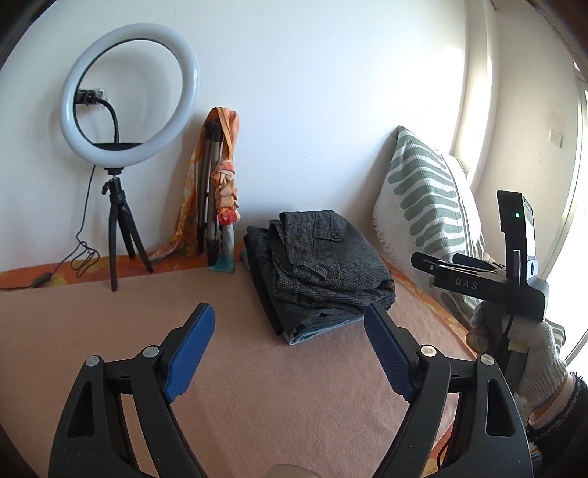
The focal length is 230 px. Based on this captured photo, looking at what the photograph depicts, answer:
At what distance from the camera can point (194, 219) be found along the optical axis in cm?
44.4

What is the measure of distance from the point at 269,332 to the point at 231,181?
0.867 ft

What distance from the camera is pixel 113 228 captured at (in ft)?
1.02

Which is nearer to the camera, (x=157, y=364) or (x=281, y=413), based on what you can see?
(x=157, y=364)

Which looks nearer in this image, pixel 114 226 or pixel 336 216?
pixel 114 226

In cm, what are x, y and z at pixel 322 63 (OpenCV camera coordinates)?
(7.9, -43.5, 40.9)

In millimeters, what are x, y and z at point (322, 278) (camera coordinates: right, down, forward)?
(51, 53, 344)

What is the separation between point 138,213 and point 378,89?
0.71 meters

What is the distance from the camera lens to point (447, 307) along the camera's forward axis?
524mm

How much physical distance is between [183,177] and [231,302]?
27.4 cm

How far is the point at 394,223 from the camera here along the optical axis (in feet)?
2.12

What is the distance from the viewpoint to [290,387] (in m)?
0.27

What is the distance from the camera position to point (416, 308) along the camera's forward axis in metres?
0.47

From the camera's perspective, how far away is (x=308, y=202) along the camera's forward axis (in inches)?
24.23

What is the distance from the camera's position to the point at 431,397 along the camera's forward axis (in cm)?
4.8

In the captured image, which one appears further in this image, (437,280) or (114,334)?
(114,334)

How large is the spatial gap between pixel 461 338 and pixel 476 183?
1.01 m

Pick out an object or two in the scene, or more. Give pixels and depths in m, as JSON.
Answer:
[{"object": "orange scarf", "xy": [217, 191], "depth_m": 0.384}, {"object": "peach blanket", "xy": [110, 324], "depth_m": 0.269}, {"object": "small tripod", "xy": [116, 195], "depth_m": 0.297}]
